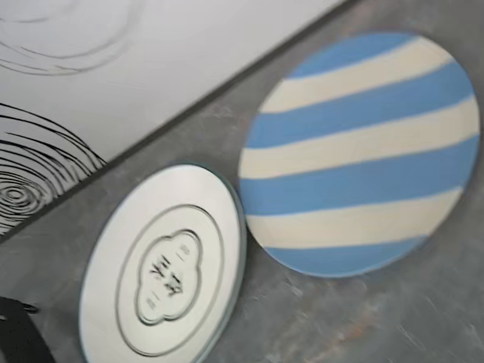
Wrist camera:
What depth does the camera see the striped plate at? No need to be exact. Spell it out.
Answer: three hundred twenty-seven millimetres
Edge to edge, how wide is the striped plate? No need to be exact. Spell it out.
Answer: one hundred ninety-seven millimetres
